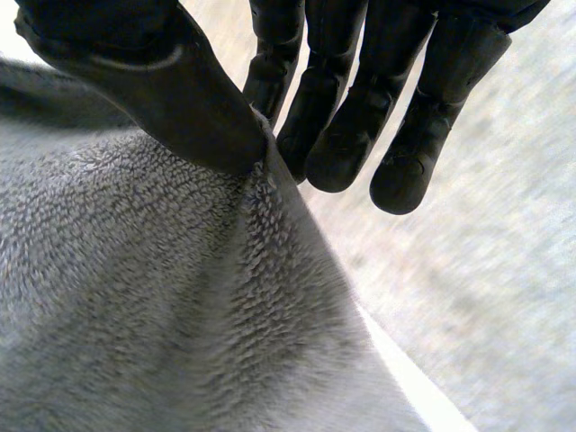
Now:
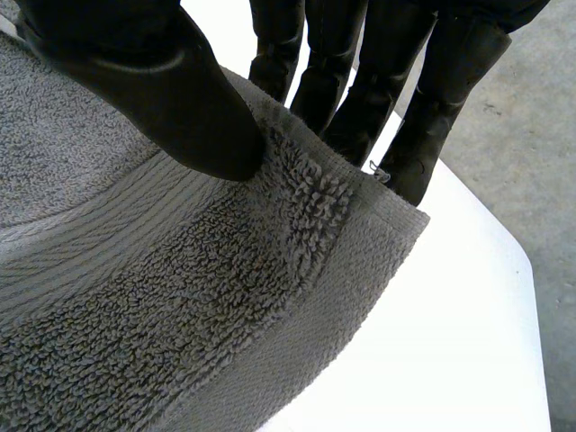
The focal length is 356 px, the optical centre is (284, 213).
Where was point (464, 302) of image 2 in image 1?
out of view
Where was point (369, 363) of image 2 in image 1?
out of view
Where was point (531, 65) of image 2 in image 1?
[479, 300]
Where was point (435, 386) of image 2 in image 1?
out of view
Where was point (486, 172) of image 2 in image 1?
[458, 384]
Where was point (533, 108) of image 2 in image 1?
[487, 334]
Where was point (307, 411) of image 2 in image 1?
out of view
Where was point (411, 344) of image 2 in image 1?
out of view
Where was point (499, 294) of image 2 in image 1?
out of view
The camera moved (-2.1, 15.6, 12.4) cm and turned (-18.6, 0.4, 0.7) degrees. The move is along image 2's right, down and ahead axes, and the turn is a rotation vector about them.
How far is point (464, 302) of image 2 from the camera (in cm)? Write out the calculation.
Same point in image 1: out of view, so can't triangulate
Estimated depth ~ 40.3 cm
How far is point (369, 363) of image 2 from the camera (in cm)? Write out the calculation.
Same point in image 1: out of view, so can't triangulate
Estimated depth ~ 27.7 cm
